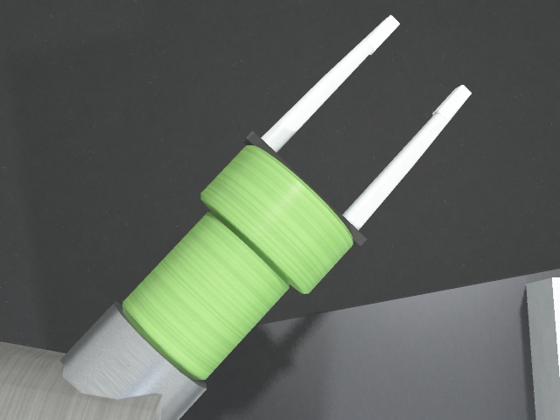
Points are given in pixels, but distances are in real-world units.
| d(the spot at (83, 220), the spot at (326, 172)) | 0.44m |
| the spot at (83, 220) depth (from camera) | 1.42m |
| farther of the spot at (149, 262) and the spot at (254, 236) | the spot at (149, 262) |
